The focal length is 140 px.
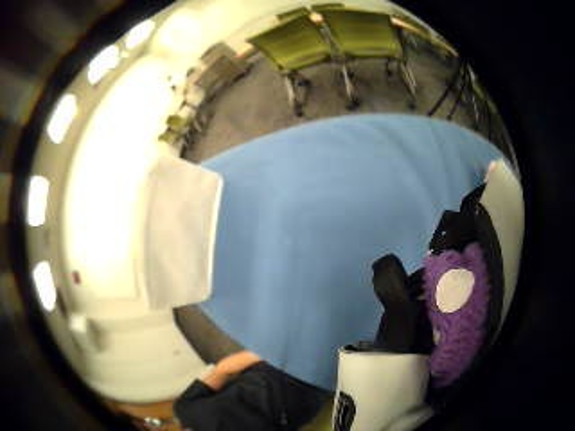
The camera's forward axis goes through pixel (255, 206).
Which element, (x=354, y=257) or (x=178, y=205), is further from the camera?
(x=178, y=205)

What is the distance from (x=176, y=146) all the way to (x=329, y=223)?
9.622ft

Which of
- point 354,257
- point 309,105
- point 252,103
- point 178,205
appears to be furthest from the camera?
point 252,103

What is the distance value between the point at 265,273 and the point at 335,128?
0.258 metres

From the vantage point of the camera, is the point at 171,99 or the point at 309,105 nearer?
the point at 309,105

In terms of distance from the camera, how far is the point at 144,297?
19.8 centimetres

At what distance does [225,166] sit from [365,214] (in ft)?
0.995

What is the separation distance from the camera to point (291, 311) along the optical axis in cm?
17.7

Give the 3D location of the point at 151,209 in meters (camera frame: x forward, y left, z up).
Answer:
(0.219, 0.191, -0.005)

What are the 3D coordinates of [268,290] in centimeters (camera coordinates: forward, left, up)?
(20.8, -2.1, -13.9)

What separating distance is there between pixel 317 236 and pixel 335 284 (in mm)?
70

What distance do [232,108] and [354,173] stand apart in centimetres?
216.4

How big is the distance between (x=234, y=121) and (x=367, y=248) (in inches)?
76.44

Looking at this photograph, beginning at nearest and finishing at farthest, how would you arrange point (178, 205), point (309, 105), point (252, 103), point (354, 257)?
point (354, 257)
point (178, 205)
point (309, 105)
point (252, 103)

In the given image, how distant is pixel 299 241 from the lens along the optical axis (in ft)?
0.627

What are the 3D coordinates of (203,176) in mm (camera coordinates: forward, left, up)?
(289, 112, 64)

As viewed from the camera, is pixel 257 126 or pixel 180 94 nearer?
pixel 257 126

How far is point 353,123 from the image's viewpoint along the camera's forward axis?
0.157 meters

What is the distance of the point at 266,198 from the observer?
24.0cm

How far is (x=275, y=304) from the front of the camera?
7.69 inches

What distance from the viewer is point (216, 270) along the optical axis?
300 millimetres

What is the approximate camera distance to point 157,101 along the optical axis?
189.4 centimetres

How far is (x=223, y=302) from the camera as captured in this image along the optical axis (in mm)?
271
